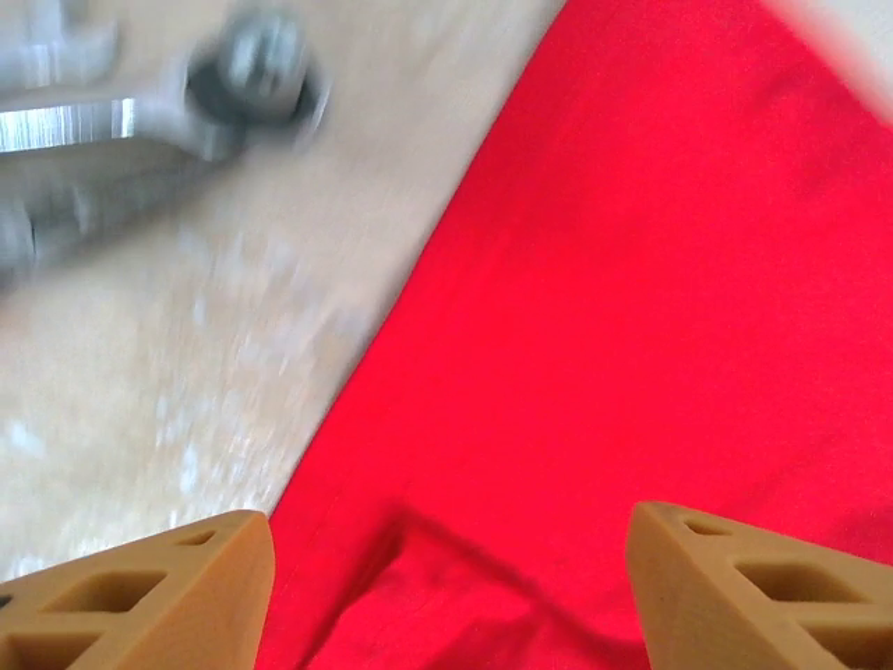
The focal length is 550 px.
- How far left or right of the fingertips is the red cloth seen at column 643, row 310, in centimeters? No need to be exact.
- right 6 centimetres
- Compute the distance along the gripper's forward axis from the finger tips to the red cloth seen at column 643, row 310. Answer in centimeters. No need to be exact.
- approximately 9 centimetres
